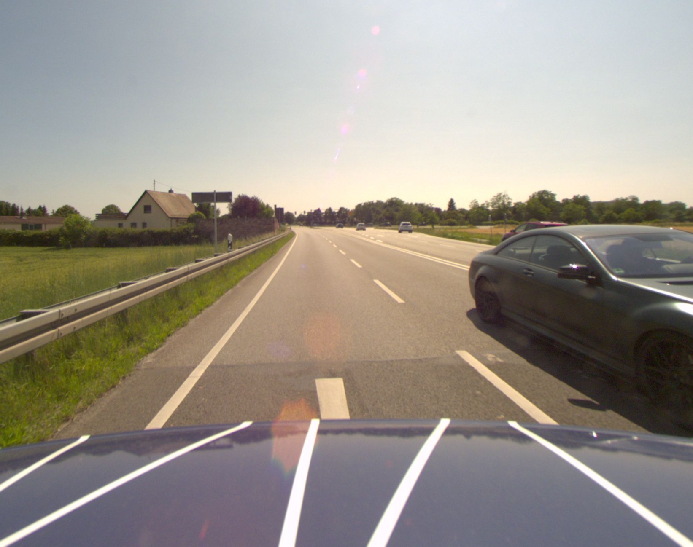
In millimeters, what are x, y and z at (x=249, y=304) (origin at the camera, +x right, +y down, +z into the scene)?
(-2102, 665, 8210)

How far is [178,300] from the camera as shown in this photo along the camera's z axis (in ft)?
24.5

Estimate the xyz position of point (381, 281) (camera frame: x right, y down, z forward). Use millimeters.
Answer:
(926, 213, 11080)

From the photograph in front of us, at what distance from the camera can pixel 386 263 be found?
622 inches

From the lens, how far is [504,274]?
16.6 ft

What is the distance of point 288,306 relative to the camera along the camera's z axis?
26.3ft

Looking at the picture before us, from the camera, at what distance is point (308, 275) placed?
12.5 metres

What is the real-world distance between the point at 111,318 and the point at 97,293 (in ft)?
12.2

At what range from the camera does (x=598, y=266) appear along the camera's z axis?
5.32m

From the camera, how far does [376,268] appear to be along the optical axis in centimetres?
1407

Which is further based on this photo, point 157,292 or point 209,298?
point 209,298

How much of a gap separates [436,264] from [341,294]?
22.0 feet

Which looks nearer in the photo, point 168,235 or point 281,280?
point 281,280

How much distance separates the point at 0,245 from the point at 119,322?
57.7 m

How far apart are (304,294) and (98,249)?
39.8 metres

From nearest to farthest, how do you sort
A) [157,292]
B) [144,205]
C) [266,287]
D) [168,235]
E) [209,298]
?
[157,292]
[209,298]
[266,287]
[168,235]
[144,205]

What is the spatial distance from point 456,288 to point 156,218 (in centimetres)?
6074

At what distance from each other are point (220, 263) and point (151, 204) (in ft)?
182

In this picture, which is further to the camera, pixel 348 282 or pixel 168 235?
pixel 168 235

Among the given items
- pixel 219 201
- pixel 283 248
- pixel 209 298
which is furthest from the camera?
pixel 283 248

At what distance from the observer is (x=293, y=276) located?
12.4 m

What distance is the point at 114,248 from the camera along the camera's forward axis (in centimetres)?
3908

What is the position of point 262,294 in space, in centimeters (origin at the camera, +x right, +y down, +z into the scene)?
(-209, 50, 941)
